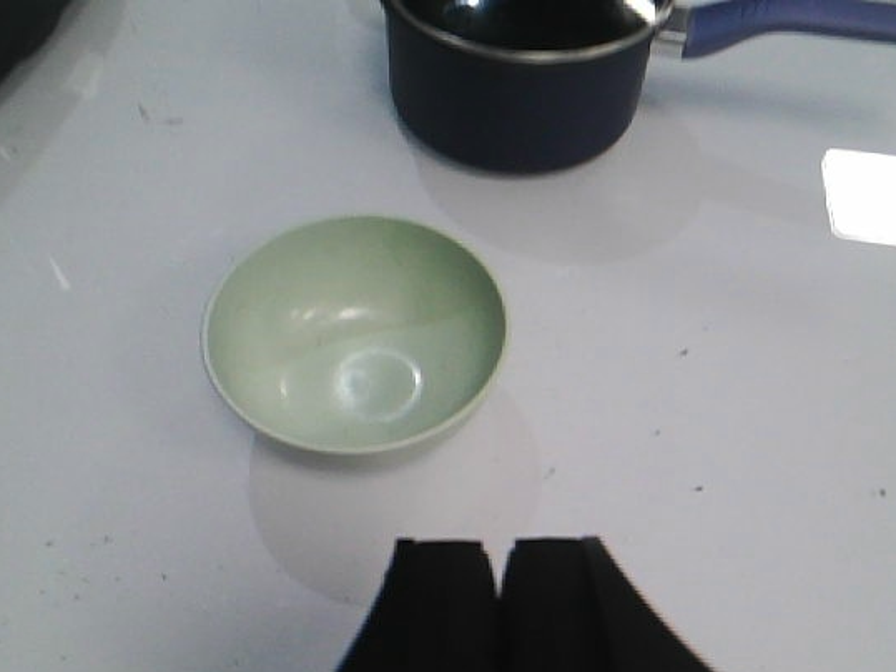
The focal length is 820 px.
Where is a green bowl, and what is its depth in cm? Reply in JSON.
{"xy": [353, 336], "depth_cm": 43.0}
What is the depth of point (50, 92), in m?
0.511
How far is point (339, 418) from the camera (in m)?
0.402
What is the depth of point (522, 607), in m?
0.098
